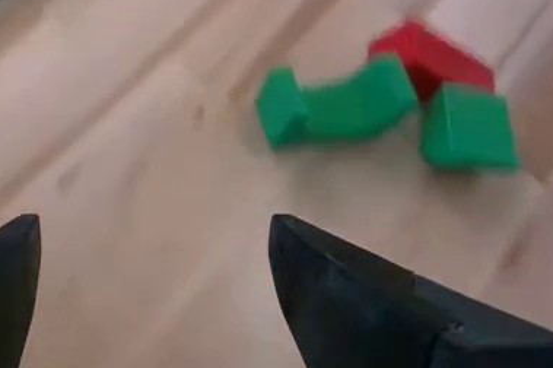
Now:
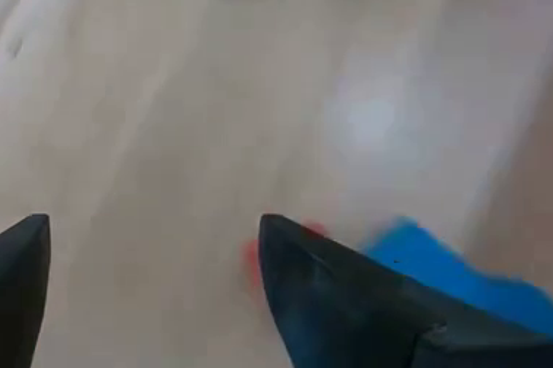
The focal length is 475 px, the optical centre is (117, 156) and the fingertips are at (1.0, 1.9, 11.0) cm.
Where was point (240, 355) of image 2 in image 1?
out of view
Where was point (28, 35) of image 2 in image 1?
[82, 174]
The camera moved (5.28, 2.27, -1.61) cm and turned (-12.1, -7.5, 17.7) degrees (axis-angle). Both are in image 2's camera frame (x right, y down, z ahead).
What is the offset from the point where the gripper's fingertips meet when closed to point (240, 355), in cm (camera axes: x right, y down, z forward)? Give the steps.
Match in image 1: out of view, so can't triangulate
Depth ≈ 18.9 cm
Right of the camera = (x - centre x) · depth / focal length = (240 - 117) · 18.9 / 475 = 4.9 cm
Down from the camera = (y - centre y) · depth / focal length = (355 - 156) · 18.9 / 475 = 7.9 cm
From the fingertips = (right, down, depth) - fingertips = (4.9, 7.9, 18.9) - (1.0, 1.9, 11.0) = (3.9, 6.0, 7.9) cm
Between the fingers? no
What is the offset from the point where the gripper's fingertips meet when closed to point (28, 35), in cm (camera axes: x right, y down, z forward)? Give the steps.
Match in image 1: (82, 174)
Lens distortion: small
Without the rotation = (82, 174) rotated by (12.1, 7.5, -17.7) degrees = (135, 75)
Parallax in x = 135 - 28 = 107 px
Pixels from centre = 135 - 117 = 18 px
Depth = (focal length · move right - pixels from centre · move ahead) / parallax = (475 · 5.28 - 18 · (-1.61)) / 107 = (2508 - (-28.98)) / 107 = 2536.98 / 107 = 23.7 cm
Right of the camera = (x - centre x) · depth / focal length = (28 - 117) · 23.7 / 475 = -4.4 cm
Down from the camera = (y - centre y) · depth / focal length = (35 - 156) · 23.7 / 475 = -6.0 cm
From the fingertips = (right, down, depth) - fingertips = (-4.4, -6.0, 23.7) - (1.0, 1.9, 11.0) = (-5.4, -7.9, 12.7) cm
Between the fingers? no
